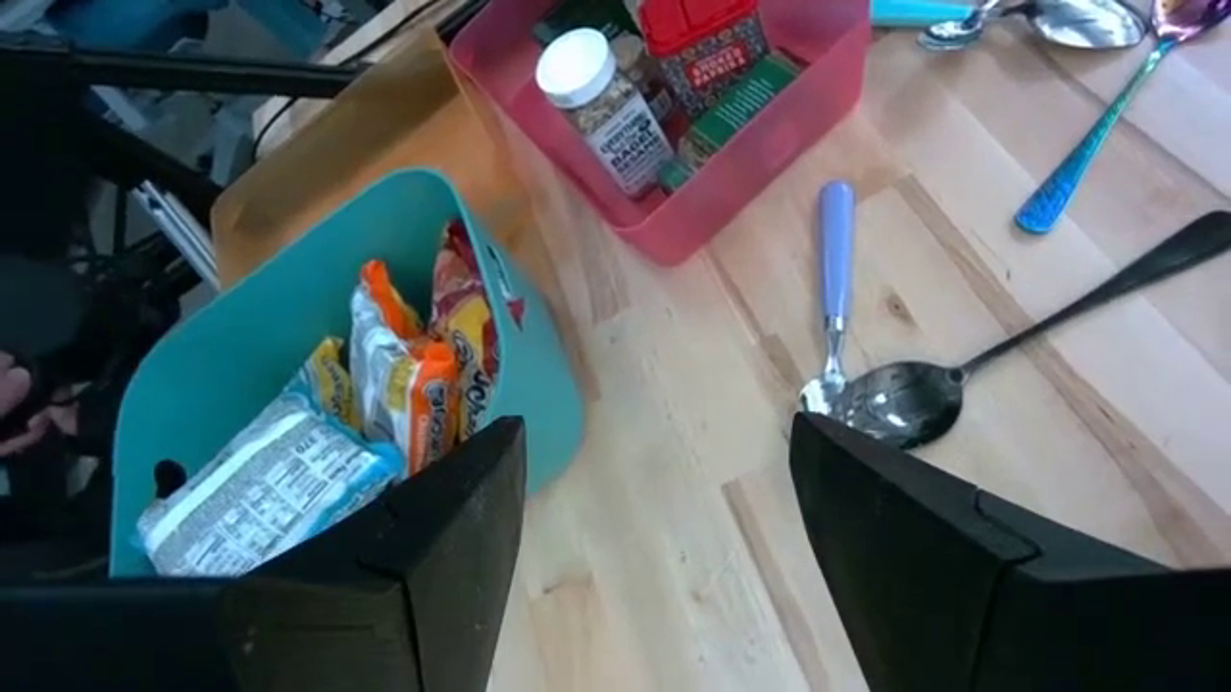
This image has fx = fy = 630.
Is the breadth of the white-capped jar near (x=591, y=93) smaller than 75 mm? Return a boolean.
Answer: true
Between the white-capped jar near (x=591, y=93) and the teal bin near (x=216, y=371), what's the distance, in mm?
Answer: Roughly 313 mm.
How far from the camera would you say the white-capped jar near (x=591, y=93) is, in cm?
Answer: It's about 34.0 cm away.
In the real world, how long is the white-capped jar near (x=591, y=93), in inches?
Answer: Estimated 4.0 in.
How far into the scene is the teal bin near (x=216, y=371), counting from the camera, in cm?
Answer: Roughly 42.4 cm.
